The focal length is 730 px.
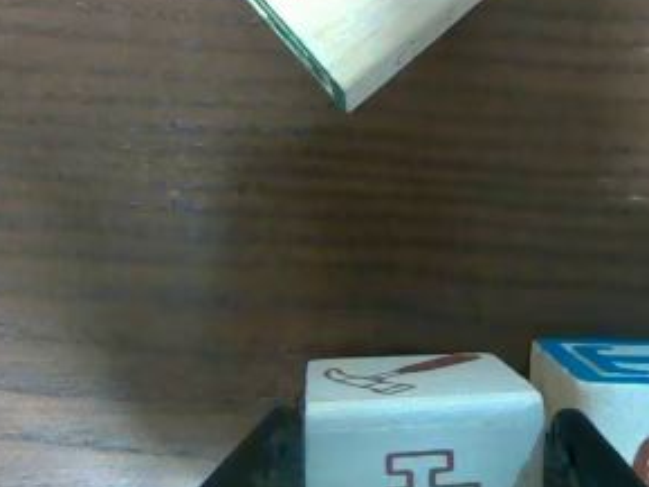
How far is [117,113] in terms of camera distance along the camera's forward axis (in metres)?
0.124

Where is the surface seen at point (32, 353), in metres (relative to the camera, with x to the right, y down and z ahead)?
(-0.047, 0.018, 0.127)

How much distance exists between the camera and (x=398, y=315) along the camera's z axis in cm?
12.4

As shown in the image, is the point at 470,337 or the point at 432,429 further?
the point at 470,337

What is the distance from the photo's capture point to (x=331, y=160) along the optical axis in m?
0.123

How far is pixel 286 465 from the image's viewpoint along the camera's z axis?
0.088 m

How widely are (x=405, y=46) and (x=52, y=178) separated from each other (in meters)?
0.064

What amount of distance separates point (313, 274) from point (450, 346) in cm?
2.6

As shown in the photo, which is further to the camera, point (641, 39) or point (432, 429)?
point (641, 39)

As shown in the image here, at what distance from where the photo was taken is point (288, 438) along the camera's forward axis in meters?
0.089

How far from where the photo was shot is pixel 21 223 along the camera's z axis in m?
0.126

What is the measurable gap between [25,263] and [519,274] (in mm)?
82

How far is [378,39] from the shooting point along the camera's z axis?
0.091 metres

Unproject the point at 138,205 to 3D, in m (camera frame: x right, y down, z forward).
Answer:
(-0.030, -0.006, 0.125)

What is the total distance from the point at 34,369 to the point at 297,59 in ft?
0.218

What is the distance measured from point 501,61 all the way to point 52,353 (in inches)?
3.49

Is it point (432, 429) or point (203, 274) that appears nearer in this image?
point (432, 429)

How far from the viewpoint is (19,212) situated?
0.412ft

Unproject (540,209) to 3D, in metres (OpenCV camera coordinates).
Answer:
(0.037, -0.006, 0.122)

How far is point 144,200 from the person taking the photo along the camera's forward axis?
0.125m
